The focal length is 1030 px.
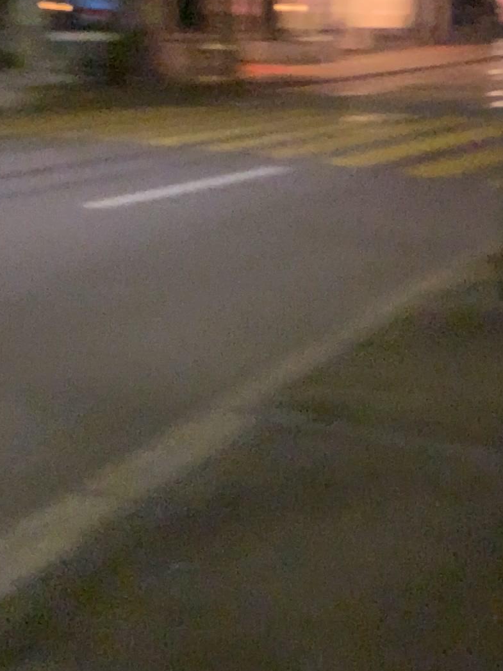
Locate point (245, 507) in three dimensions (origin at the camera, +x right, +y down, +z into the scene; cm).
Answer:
(-2, 58, 350)

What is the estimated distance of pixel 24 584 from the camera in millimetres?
3041

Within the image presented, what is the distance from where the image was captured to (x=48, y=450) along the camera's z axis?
421cm

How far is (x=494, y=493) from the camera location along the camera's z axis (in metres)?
3.54

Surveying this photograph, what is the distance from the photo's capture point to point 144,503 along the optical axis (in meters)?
3.59

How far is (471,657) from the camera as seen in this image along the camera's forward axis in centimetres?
264

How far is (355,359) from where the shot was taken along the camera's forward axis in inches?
193

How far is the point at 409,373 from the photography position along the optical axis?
469cm

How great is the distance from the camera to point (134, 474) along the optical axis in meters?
3.88

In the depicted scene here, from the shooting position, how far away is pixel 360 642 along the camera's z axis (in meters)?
2.71
